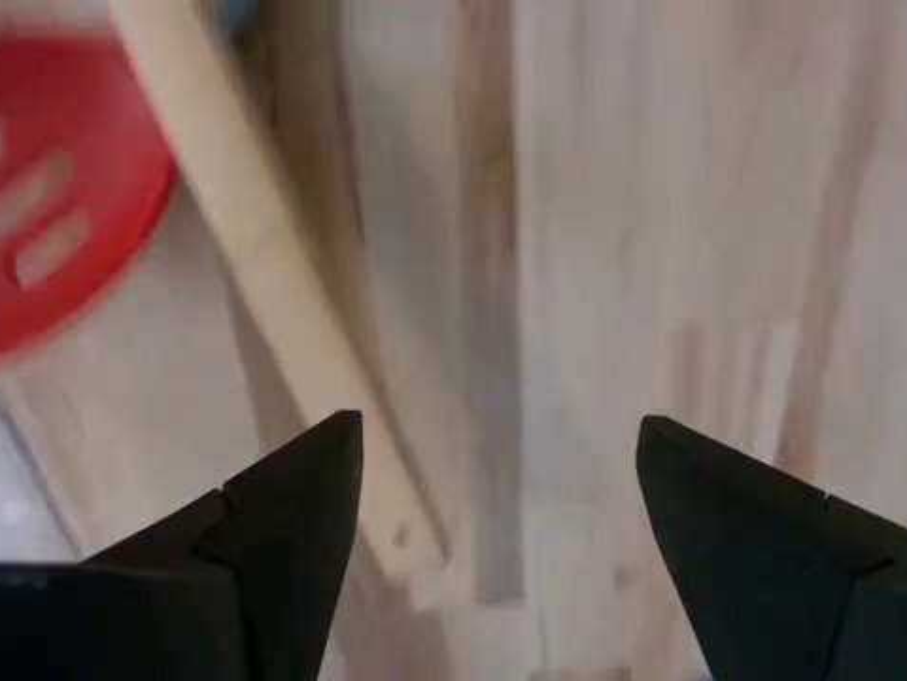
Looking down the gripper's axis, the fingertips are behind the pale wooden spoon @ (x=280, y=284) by 51 millimeters.
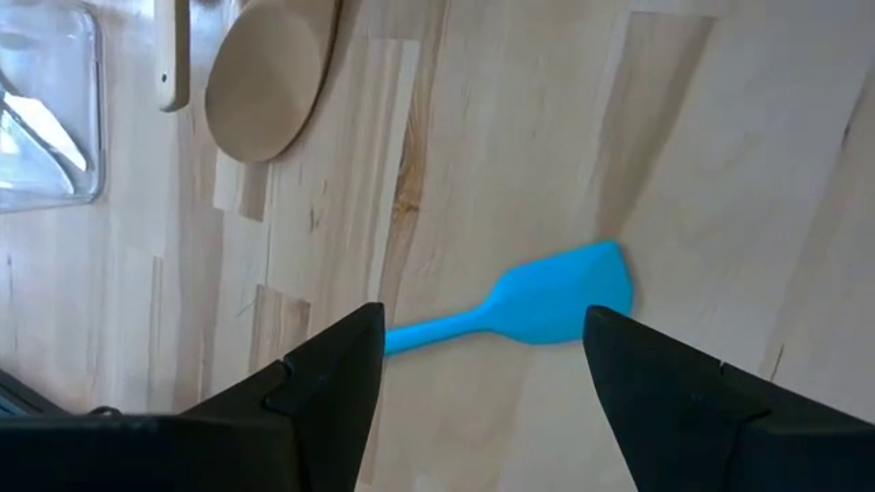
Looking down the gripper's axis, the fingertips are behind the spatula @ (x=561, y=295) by 85 millimeters.
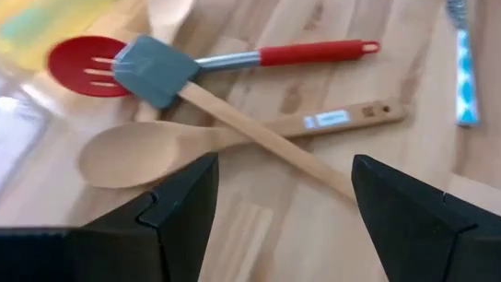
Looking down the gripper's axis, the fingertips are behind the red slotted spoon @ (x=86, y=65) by 212 millimeters.
